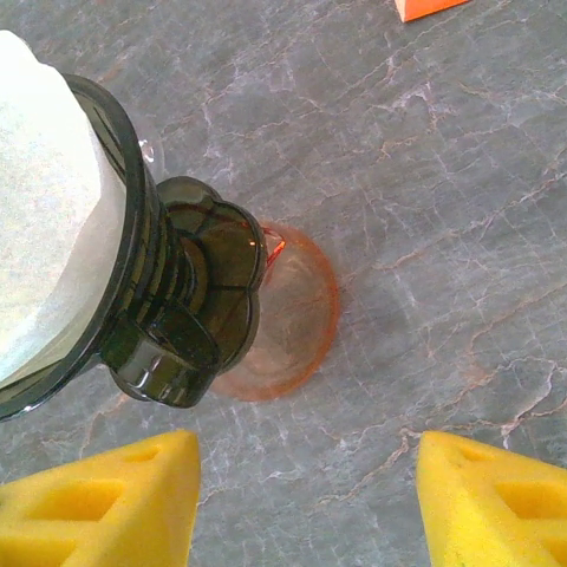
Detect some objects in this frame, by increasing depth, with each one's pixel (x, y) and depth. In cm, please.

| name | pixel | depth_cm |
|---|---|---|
| clear plastic object | [299, 293] | 27.6 |
| clear plastic object | [149, 139] | 35.8 |

